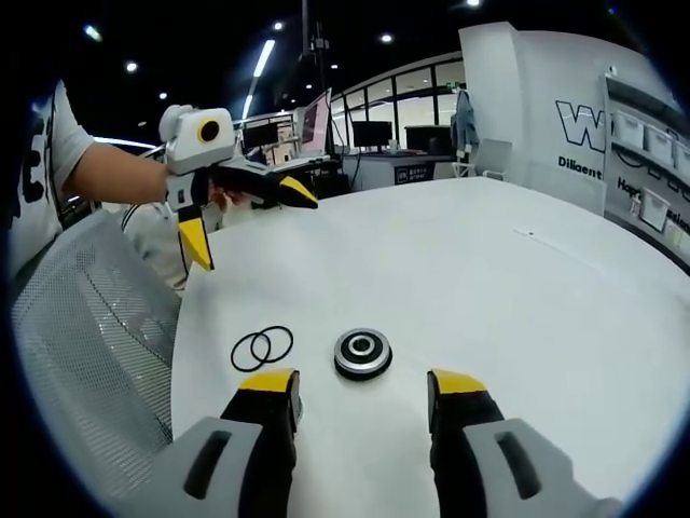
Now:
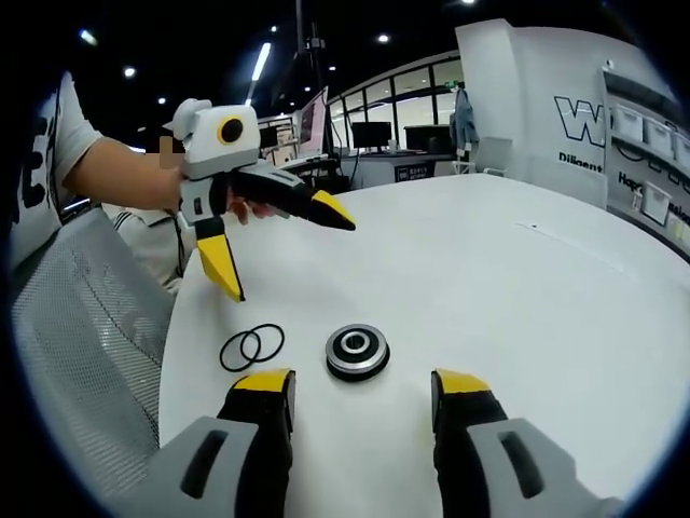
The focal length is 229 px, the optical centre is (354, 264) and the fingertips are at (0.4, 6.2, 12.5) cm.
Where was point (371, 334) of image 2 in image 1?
[376, 337]
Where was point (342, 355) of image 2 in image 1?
[349, 356]
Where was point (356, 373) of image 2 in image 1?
[362, 373]
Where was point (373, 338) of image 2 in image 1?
[378, 341]
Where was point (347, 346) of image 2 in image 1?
[354, 349]
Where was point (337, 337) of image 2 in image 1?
[345, 340]
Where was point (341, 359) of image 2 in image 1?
[348, 360]
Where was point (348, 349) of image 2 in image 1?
[355, 351]
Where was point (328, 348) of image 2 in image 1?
[336, 349]
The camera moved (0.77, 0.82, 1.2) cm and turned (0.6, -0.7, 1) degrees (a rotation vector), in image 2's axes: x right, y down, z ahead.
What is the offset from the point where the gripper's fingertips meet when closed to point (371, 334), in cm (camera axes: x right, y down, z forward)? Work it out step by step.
Same point in image 1: (376, 337)
Lens distortion: small
With the camera's turn undone = (376, 337) rotated by (-0.6, 0.7, -1) degrees = (380, 339)
Parallax in x = 380 - 371 = 9 px, too small to triangulate
Depth by eye: about 15.5 cm
Right of the camera = (x - centre x) * depth / focal length = (371 - 354) * 15.5 / 229 = 1.2 cm
Down from the camera = (y - centre y) * depth / focal length = (334 - 264) * 15.5 / 229 = 4.7 cm
Offset = (right, down, depth) - fingertips = (1.2, 4.7, 15.5) - (0.4, 6.2, 12.5) = (0.8, -1.5, 3.0) cm
Between the fingers? no
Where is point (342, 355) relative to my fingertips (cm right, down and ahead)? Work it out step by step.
Same point in image 1: (349, 356)
Lens distortion: too large to triangulate
Depth by eye: about 14.2 cm
Right of the camera: about -0.8 cm
Down from the camera: about 6.0 cm
Offset = (right, down, depth) - fingertips = (-0.8, 6.0, 14.2) - (0.4, 6.2, 12.5) = (-1.2, -0.2, 1.7) cm
Between the fingers? no
